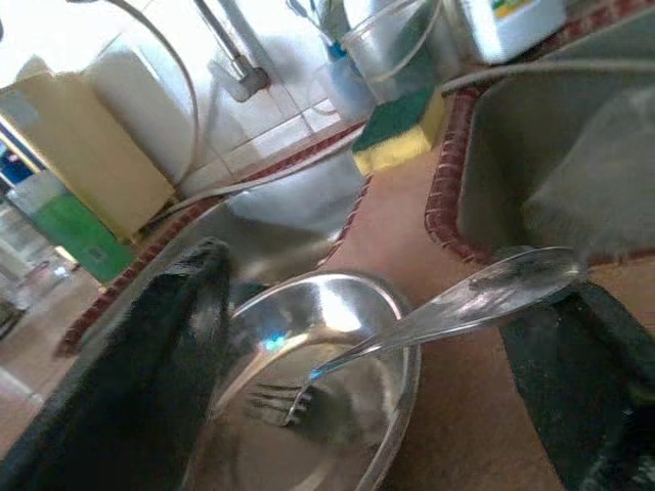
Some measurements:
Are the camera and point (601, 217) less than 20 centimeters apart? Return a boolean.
False
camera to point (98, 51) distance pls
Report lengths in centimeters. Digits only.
66.0
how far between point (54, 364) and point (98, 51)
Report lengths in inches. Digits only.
19.7
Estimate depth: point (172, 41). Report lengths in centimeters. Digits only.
60.1
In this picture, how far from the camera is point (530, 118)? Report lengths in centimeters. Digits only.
40.3
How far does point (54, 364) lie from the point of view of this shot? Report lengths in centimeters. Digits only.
42.5
